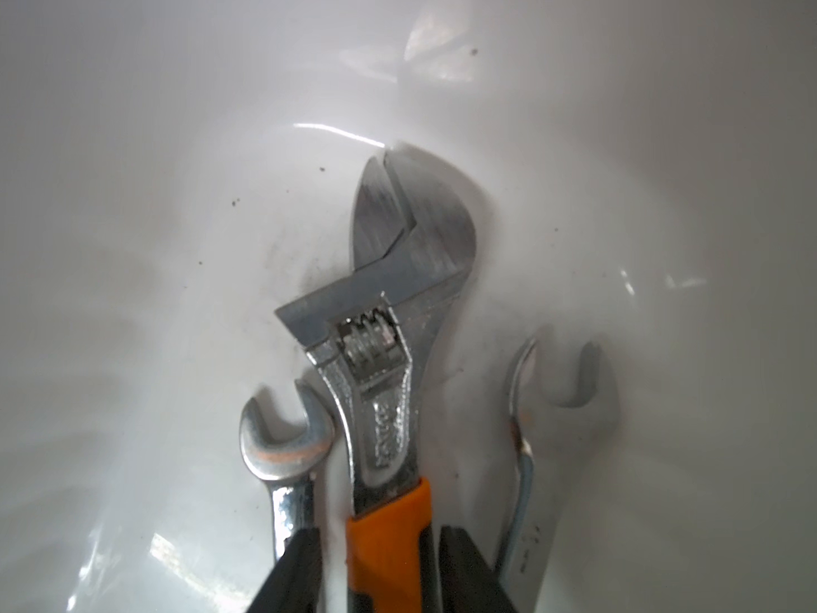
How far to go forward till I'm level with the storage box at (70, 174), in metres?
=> 0.048m forward.
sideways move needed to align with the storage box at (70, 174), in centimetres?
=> Looks like 8.5cm to the left.
